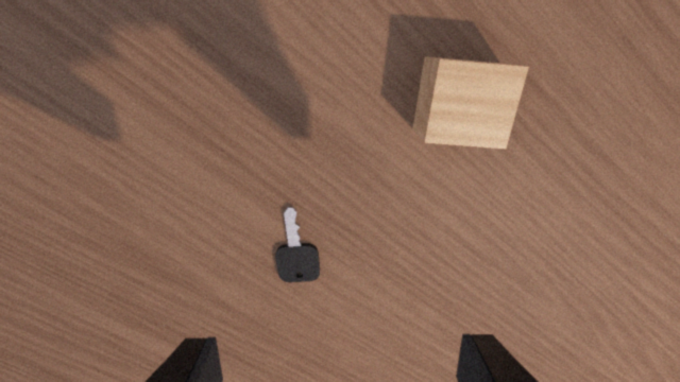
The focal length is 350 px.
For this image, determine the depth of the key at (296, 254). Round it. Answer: 18 centimetres.
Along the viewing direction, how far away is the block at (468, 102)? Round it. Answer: 13 centimetres.
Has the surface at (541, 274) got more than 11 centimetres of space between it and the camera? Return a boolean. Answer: True
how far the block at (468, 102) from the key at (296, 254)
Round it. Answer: 11 centimetres.
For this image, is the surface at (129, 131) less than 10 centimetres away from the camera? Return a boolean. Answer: False
